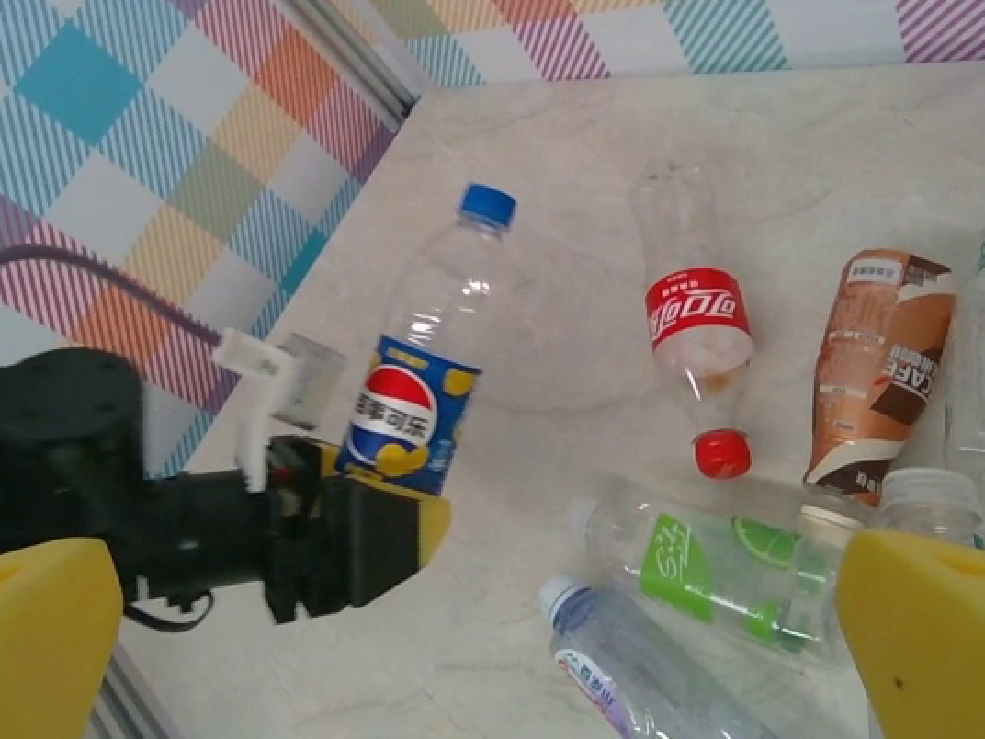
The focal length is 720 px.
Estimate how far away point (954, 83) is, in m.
0.497
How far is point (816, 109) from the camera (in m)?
0.553
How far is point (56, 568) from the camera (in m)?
0.081
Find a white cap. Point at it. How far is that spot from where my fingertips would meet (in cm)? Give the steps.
Where the fingertips would meet: pixel (475, 572), depth: about 9.3 cm
White cap: pixel (559, 587), depth: about 42.4 cm
Ahead = object depth - fingertip depth = 42.4 - 9.3 = 33.1 cm
Right of the fingertips: about 5.5 cm
Down from the fingertips: about 13.4 cm
Straight-line distance = sqrt(ahead^2 + right^2 + down^2) = sqrt(33.1^2 + 5.5^2 + 13.4^2) = 36.1 cm
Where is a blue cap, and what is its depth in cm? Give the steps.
Pixel: (486, 204)
Edge pixels: (465, 196), (514, 213)
Size in pixels = sqrt((514 - 465)^2 + (213 - 196)^2) = 52 px
Real size: about 3.0 cm
Distance from the camera = focal length * real size / size in pixels = 720 * 3.0 / 52 = 41.5 cm
